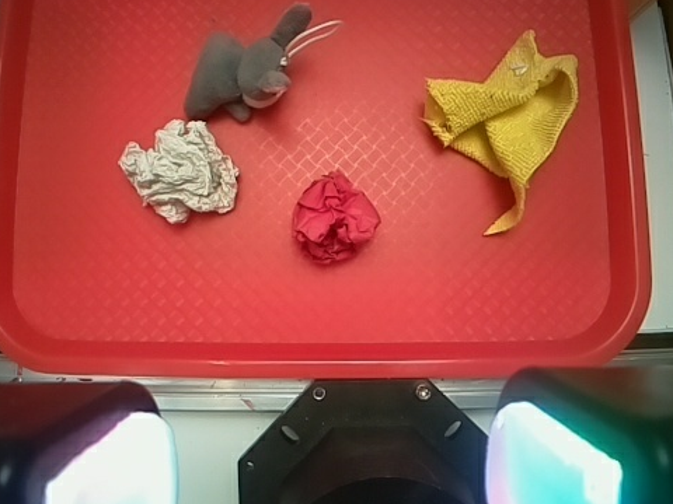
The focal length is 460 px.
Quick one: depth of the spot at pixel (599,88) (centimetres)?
29.5 cm
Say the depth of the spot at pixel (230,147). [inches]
11.2 in
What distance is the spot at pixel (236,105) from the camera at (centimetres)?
27.6 cm
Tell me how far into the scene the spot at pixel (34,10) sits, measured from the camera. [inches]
11.2 in
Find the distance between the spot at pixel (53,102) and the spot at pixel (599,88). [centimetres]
35.3 cm
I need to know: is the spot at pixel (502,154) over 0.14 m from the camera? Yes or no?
yes
